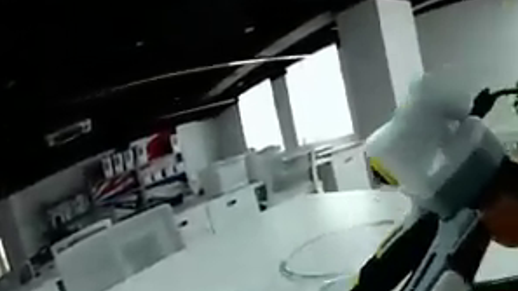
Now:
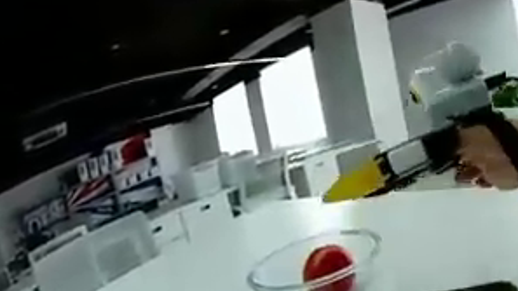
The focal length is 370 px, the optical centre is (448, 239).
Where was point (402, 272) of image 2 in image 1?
hidden
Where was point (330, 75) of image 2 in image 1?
[357, 73]
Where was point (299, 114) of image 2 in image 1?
[326, 110]
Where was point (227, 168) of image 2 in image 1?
[254, 163]
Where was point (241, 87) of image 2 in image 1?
[267, 85]
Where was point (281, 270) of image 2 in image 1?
[314, 260]
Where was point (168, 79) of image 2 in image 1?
[193, 76]
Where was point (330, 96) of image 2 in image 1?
[358, 93]
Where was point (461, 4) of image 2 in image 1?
[489, 0]
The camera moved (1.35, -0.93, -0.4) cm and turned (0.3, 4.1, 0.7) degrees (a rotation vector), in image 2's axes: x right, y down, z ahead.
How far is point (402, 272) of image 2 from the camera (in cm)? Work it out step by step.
Match in image 1: hidden, so can't triangulate
Depth by eye ≈ 49.2 cm
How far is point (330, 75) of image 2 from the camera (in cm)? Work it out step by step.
Match in image 1: (357, 73)
Lens distortion: too large to triangulate
Depth by eye ≈ 413.7 cm
